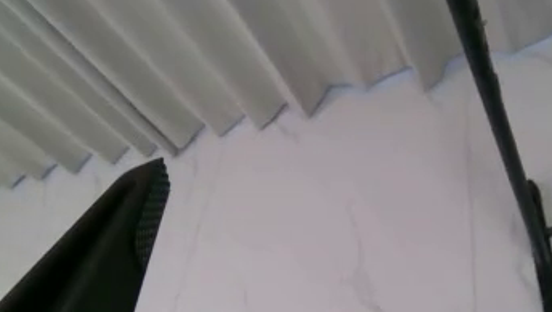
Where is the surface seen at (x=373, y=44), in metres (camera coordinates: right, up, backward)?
(0.275, 0.310, -1.461)

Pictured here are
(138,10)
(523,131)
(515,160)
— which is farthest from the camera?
(138,10)

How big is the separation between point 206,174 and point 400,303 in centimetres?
83.1

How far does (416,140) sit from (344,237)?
0.324 metres

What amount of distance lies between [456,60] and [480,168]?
38.0cm

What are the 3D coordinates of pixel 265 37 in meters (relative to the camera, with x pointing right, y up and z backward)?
(-0.023, 0.315, -1.434)

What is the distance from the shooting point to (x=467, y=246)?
3.582ft

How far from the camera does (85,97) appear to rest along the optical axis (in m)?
1.722

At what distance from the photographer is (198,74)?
160.2 cm

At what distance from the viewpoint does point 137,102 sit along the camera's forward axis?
170.0 centimetres

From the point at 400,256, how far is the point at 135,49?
3.059ft

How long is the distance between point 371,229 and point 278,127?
0.552 metres

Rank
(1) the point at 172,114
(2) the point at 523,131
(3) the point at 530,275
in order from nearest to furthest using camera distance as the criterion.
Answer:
(3) the point at 530,275 → (2) the point at 523,131 → (1) the point at 172,114

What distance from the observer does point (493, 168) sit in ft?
3.884

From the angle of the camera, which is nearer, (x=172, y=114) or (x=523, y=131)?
(x=523, y=131)

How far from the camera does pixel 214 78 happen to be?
5.238ft

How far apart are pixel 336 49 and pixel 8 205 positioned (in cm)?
155.4

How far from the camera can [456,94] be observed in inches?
54.89

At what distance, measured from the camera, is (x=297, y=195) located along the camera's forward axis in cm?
144.8

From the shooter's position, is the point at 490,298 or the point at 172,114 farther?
the point at 172,114

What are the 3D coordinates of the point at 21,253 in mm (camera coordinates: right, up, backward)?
(-915, -356, -1958)

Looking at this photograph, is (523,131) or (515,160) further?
(523,131)

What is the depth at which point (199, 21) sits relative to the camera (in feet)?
4.716
